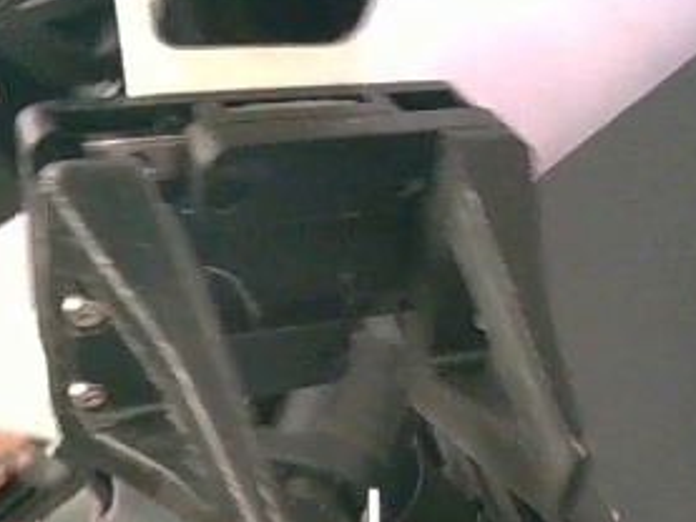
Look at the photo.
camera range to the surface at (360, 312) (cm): 23.5
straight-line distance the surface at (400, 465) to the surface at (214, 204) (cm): 25.3
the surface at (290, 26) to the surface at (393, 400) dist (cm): 26.2
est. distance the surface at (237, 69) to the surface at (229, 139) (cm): 1.8
